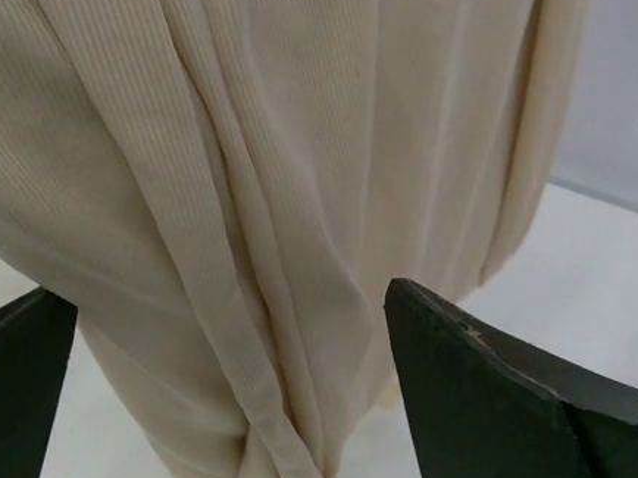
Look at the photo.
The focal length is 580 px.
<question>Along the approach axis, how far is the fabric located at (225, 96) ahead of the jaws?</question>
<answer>0.9 centimetres</answer>
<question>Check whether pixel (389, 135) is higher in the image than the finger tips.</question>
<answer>yes</answer>
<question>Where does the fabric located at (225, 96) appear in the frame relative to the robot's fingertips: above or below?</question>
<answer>above</answer>
